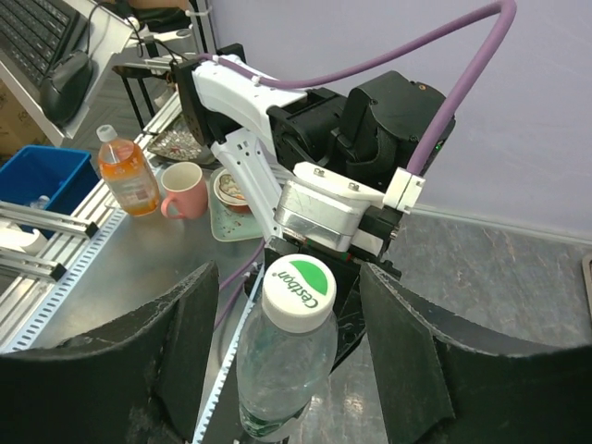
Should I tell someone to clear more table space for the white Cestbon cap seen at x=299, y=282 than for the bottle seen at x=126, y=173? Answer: No.
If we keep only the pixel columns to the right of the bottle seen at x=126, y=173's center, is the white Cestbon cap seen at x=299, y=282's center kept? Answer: Yes.
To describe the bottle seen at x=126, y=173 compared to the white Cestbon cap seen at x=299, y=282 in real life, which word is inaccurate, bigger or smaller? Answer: Smaller.
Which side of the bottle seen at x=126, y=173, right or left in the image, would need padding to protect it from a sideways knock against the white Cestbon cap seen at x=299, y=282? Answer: Right.
